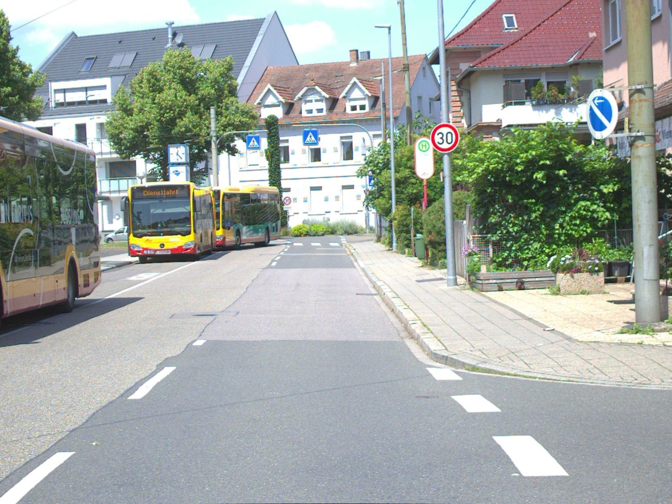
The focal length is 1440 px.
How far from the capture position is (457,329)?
63.2ft

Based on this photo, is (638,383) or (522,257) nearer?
(638,383)

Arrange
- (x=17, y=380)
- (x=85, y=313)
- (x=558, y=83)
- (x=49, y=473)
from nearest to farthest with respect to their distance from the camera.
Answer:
(x=49, y=473)
(x=17, y=380)
(x=85, y=313)
(x=558, y=83)

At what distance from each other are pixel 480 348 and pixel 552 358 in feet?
4.65

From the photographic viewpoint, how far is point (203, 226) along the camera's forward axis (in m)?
54.0

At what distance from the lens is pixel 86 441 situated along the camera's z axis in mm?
10051

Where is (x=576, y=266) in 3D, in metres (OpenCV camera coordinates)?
(4.21, 0.25, 25.29)

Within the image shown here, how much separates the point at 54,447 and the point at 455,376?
222 inches

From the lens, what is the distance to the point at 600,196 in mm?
28290

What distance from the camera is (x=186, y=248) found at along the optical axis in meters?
53.9

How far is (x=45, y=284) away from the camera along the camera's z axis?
22.9 meters

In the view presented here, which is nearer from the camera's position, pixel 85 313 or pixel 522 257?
pixel 85 313

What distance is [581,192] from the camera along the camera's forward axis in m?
28.1

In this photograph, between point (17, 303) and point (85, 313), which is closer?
point (17, 303)

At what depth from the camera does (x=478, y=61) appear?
212ft

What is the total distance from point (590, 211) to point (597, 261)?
9.14 feet

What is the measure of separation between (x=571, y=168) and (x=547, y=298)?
4604mm

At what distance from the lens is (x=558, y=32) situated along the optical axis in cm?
6162

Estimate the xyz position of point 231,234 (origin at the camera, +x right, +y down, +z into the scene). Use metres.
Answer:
(-4.90, -0.80, 67.30)

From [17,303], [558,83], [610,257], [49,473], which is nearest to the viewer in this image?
[49,473]

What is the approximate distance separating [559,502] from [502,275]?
1973 cm

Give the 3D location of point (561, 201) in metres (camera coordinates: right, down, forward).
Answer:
(4.42, -0.98, 28.27)

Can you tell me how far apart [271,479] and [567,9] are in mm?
56668
